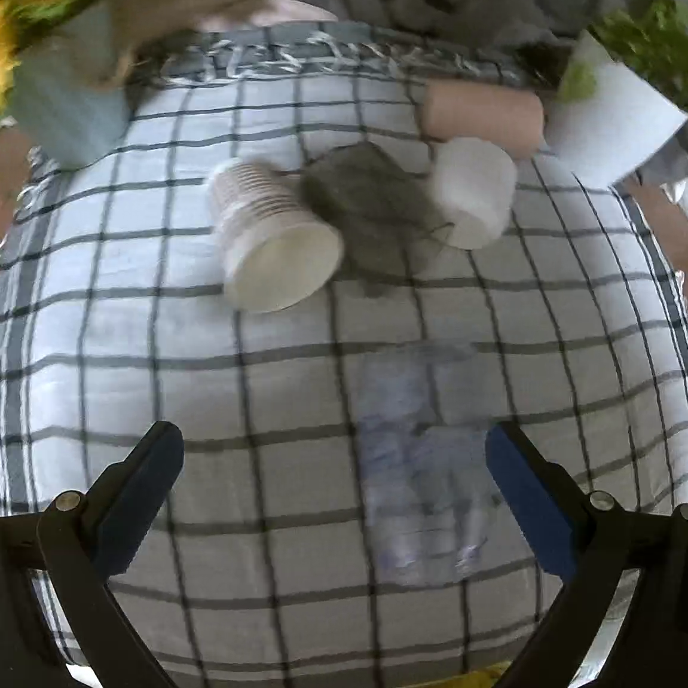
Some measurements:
If the white cup at pixel (x=473, y=182) were turned to face toward the patterned paper cup at pixel (x=280, y=252), which way would it face in the image, right or left?

left

If the white cup at pixel (x=473, y=182) should be pushed away from the patterned paper cup at pixel (x=280, y=252), do the fingers go on its left or right side in the camera image?

left

